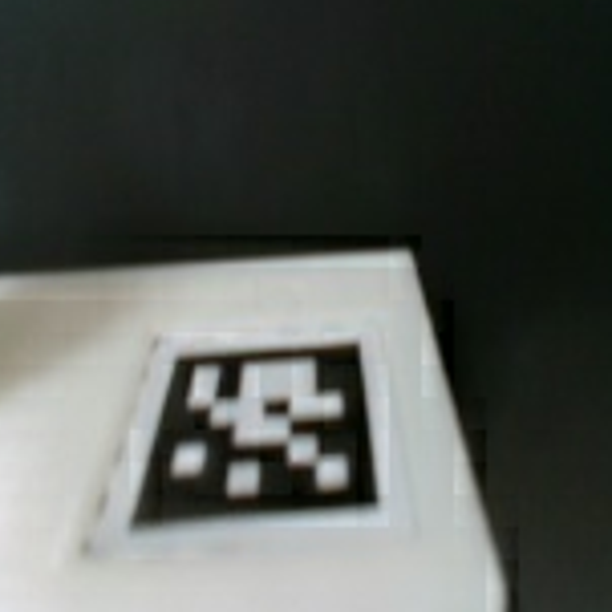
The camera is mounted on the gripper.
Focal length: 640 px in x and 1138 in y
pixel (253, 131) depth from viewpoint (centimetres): 8.8
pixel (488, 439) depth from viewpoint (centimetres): 9.4
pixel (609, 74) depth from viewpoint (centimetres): 8.5
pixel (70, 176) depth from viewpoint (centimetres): 9.0
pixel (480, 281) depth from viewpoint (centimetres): 9.0
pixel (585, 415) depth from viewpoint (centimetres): 9.3
